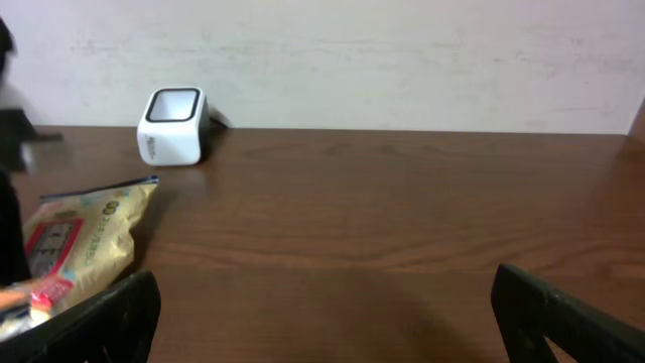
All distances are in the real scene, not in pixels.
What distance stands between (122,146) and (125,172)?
0.094 metres

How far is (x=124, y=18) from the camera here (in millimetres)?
506

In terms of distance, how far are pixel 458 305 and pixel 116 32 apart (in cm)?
60.9

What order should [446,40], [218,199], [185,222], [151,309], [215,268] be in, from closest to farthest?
[151,309], [215,268], [185,222], [218,199], [446,40]

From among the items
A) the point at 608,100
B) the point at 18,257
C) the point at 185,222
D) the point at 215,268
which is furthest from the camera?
the point at 608,100

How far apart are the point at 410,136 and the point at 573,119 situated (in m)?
0.291

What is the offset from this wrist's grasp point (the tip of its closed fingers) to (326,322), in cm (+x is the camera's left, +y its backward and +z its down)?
(-0.5, -17.1, 8.1)

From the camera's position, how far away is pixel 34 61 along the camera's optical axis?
546 mm

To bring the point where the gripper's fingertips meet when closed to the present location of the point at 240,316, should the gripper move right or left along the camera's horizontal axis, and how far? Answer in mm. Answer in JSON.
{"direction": "left", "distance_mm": 65}

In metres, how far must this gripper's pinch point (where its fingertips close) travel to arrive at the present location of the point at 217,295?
0.223

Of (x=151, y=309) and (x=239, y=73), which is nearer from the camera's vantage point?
(x=151, y=309)

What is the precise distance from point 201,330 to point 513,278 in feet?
0.803

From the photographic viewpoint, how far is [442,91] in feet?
1.812

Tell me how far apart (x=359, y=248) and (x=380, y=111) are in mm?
312

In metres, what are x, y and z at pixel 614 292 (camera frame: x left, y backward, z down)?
(-0.263, -0.289, 0.101)

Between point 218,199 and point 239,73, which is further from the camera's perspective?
point 239,73

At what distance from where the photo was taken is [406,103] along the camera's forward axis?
56.6 centimetres

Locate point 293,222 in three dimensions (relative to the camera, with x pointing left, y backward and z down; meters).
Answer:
(0.029, -0.375, 0.048)

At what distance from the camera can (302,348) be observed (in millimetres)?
246

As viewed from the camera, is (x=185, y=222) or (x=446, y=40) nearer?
(x=185, y=222)

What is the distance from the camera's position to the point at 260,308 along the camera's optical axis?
0.908 ft

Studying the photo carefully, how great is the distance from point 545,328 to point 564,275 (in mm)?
299

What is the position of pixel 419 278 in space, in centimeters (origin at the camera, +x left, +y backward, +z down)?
(-9.3, -30.3, 9.2)

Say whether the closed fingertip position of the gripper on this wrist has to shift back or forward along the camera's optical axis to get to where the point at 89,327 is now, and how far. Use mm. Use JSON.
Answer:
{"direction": "back", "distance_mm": 28}

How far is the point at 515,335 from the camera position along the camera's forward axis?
85mm

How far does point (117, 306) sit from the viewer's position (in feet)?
0.247

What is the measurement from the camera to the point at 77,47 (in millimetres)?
532
